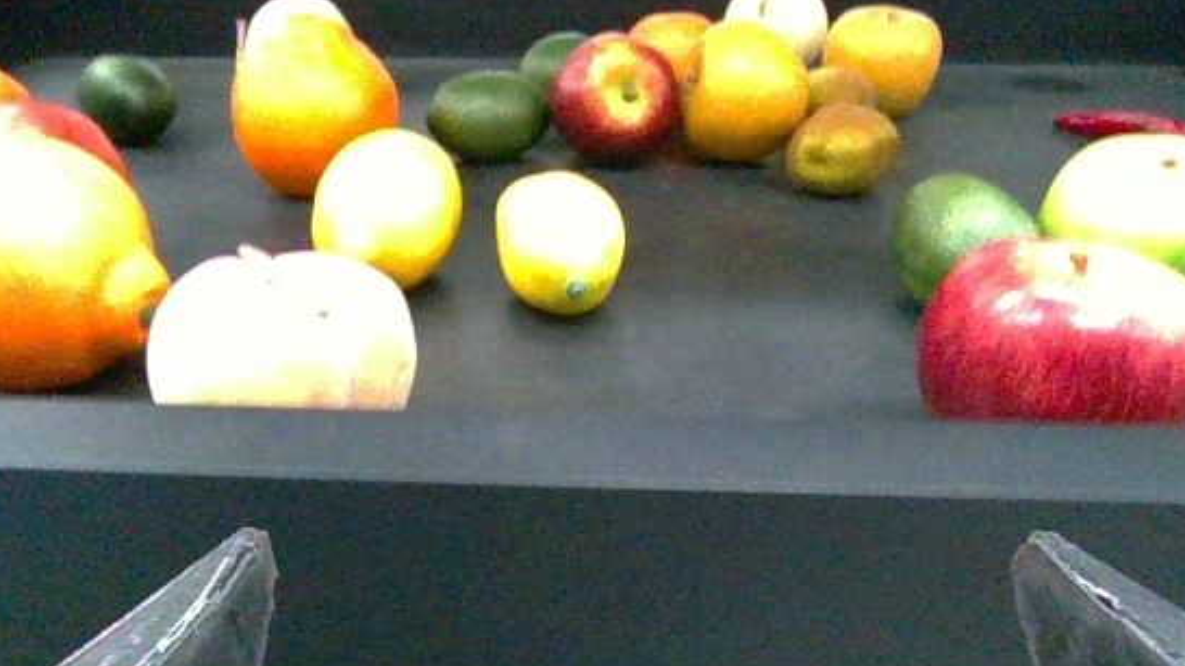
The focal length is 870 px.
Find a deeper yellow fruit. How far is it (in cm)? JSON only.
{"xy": [387, 202], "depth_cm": 37.5}
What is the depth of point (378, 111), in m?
0.482
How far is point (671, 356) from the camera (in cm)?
35.2
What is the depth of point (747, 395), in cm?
32.8
